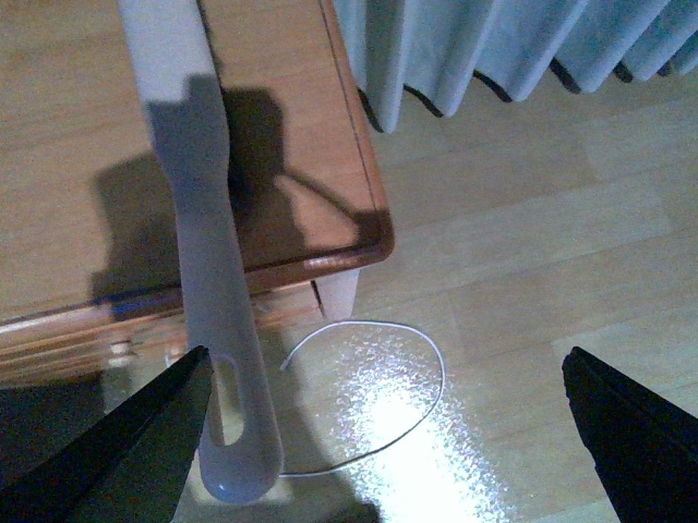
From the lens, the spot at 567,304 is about 29.2 in away.
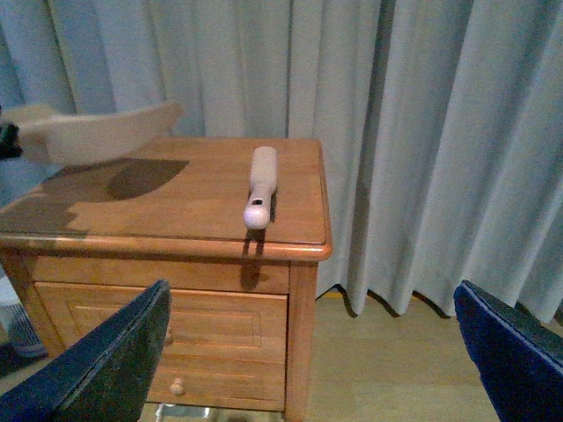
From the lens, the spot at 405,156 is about 31.9 in away.
